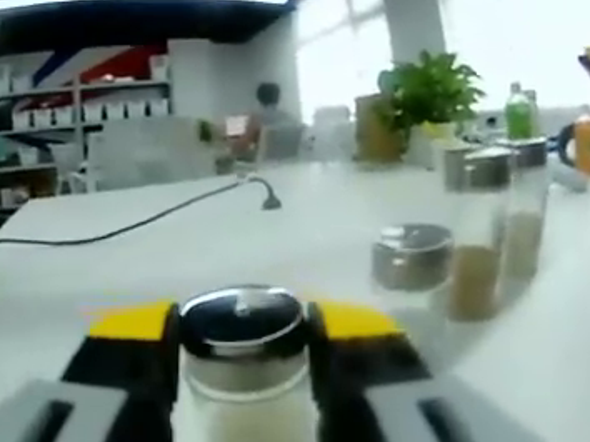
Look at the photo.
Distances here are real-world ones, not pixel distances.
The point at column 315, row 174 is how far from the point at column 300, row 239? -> 60.1 cm.
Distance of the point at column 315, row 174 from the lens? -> 104.9 cm.
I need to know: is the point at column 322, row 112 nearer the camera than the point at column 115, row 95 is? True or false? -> True.
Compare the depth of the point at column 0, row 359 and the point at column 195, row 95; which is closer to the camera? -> The point at column 0, row 359.
